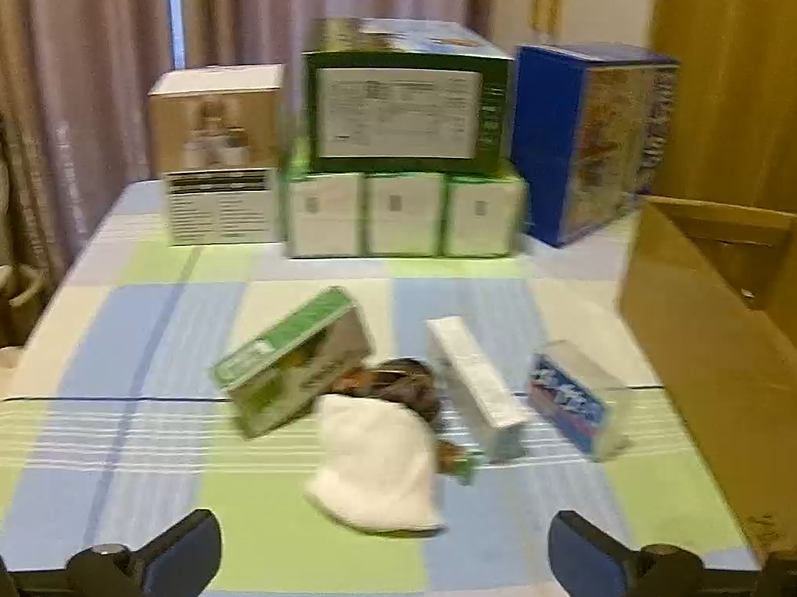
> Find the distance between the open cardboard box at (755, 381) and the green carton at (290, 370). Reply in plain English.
Best guess: 331mm.
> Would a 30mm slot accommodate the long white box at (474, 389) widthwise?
Nope
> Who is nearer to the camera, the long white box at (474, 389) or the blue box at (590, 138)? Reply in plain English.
That's the long white box.
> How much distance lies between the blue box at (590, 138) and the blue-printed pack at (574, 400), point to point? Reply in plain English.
About 344mm, straight-line.
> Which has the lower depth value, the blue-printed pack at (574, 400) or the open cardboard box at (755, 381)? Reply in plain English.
I'd say the open cardboard box.
